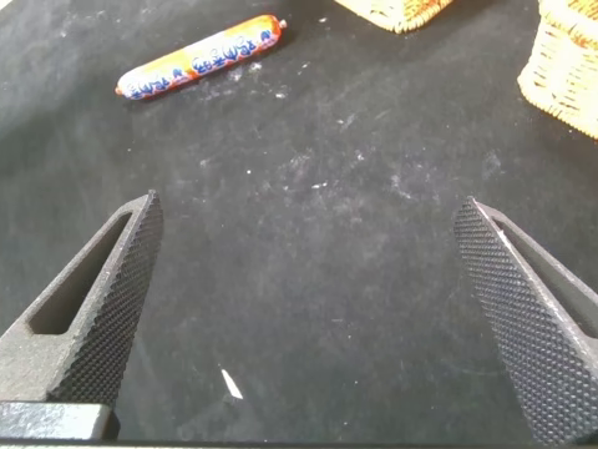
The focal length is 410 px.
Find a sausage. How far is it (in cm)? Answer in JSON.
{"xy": [252, 36], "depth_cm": 36.2}
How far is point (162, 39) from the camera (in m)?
0.444
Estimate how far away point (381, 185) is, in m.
0.281
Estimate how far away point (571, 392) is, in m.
0.081
